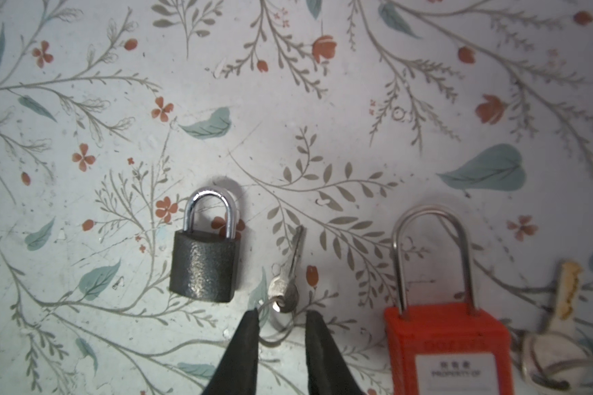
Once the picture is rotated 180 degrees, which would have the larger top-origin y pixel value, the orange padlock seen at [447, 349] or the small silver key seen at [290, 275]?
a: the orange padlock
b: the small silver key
b
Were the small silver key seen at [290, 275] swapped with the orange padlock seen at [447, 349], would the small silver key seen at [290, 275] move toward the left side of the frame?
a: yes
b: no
b
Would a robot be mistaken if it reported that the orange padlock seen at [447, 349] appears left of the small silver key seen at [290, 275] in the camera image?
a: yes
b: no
a
